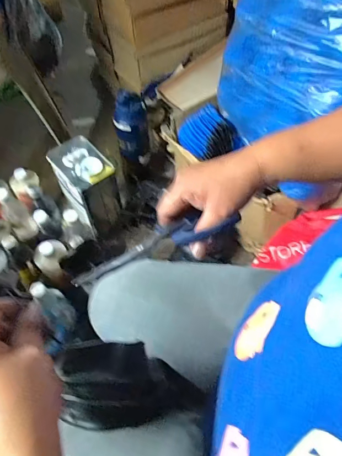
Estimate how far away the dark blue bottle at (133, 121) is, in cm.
95.9
